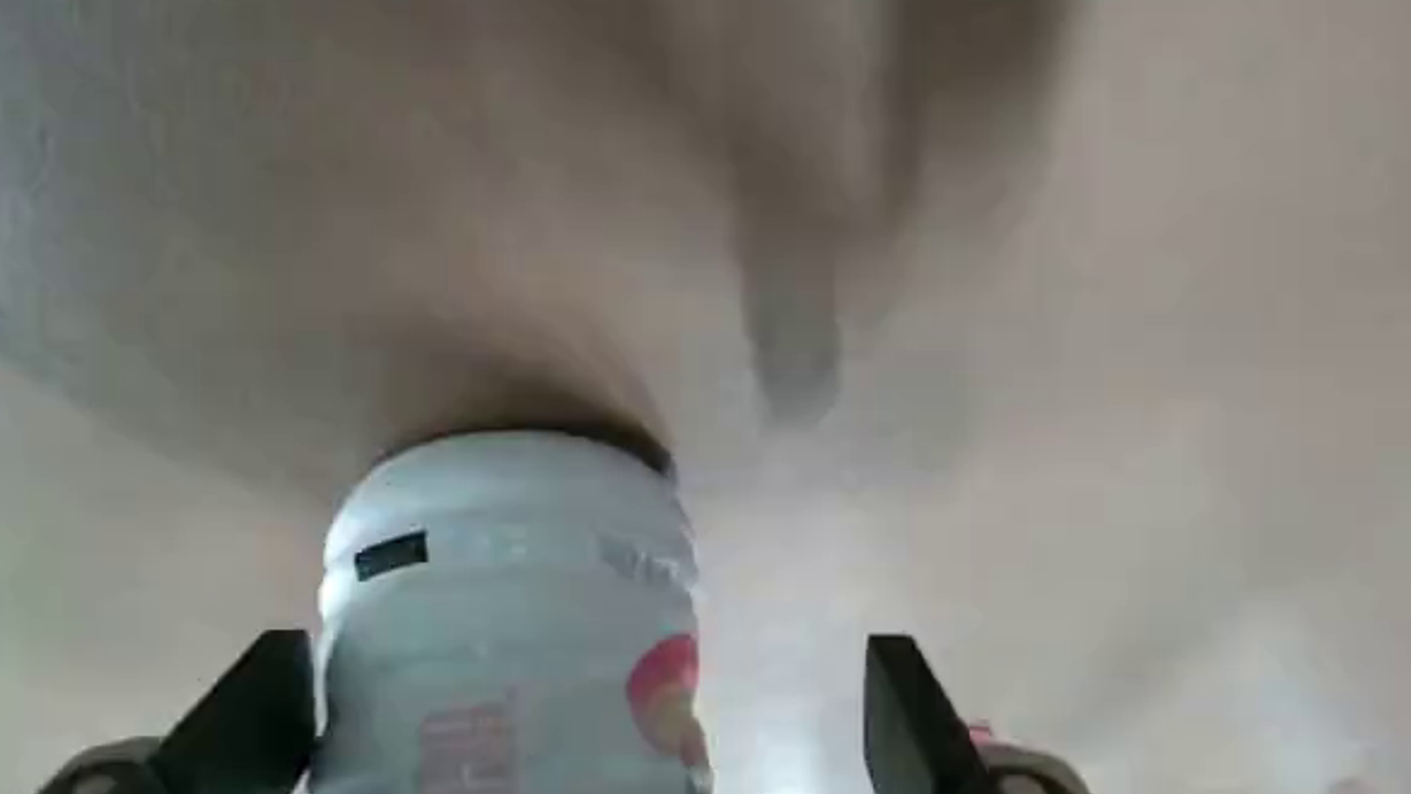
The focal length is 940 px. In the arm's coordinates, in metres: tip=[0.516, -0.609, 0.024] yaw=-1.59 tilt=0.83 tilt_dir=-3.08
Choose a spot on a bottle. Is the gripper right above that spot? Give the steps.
Bottle: pixel (510, 763)
Going straight down, the gripper lands at: (589, 493)
Error right in the picture ≈ -0.011 m
Error up in the picture ≈ 0.031 m, ignoring height (the point only appears below the landing spot because of the viewpoint)
Picture right, in the arm's axes = (cos(yaw), sin(yaw)) = (cos(-1.59), sin(-1.59)) = (-0.019, -1.000)
Picture up, in the arm's axes = (-sin(yaw), cos(yaw)) = (1.000, -0.019)
Move = error right × picture right + error up × picture up = -0.011 × (-0.019, -1.000) + 0.031 × (1.000, -0.019) = (0.031, 0.010) m
Goal = tip + move = (0.516, -0.609) + (0.031, 0.010) = (0.547, -0.599) m
Length of the move = √(0.031² + 0.010²) = 0.033 m
Lined up (within 0.02 m)? 0.033 ≥ 0.02, so no
